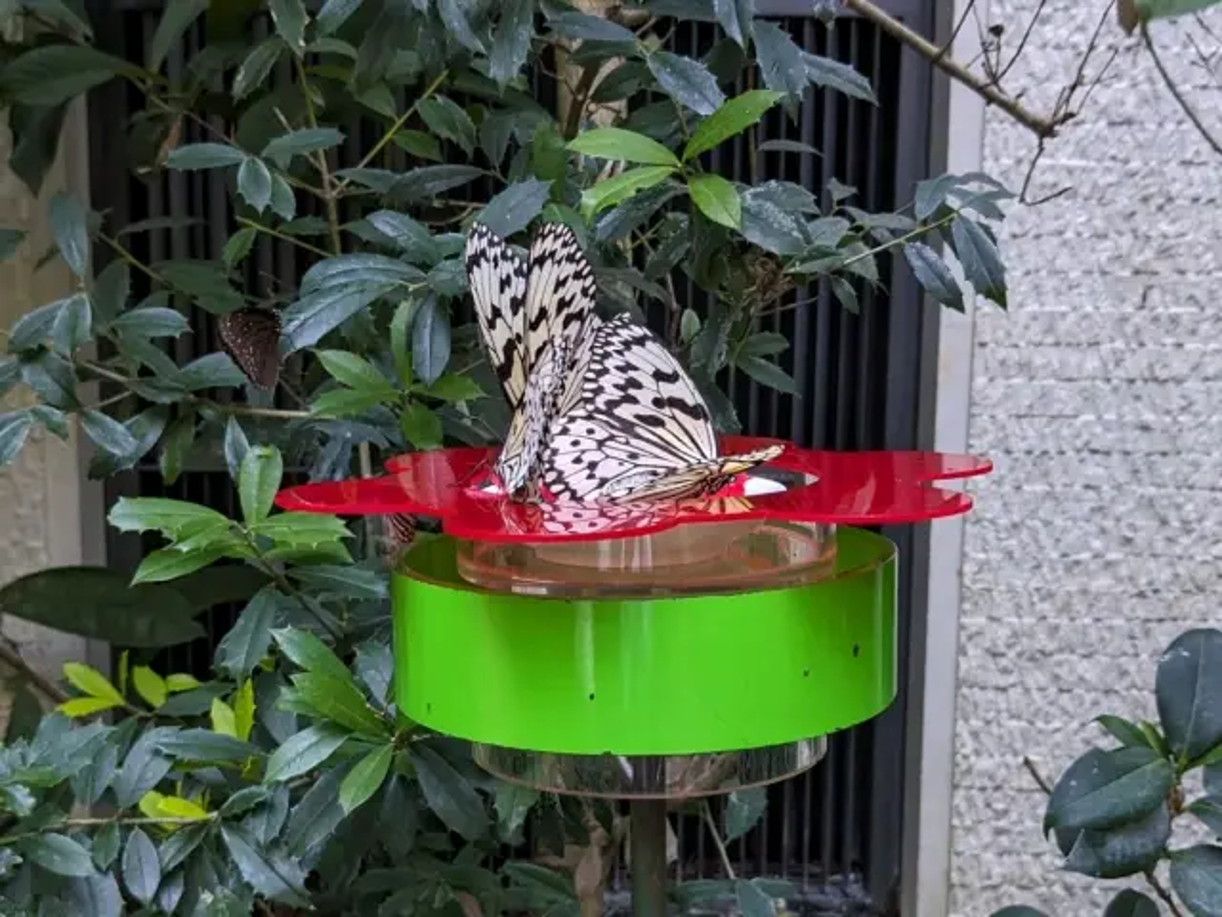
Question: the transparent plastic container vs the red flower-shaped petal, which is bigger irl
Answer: the red flower-shaped petal

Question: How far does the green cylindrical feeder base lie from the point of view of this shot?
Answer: 0.469m

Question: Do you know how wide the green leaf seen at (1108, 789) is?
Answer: 0.025m

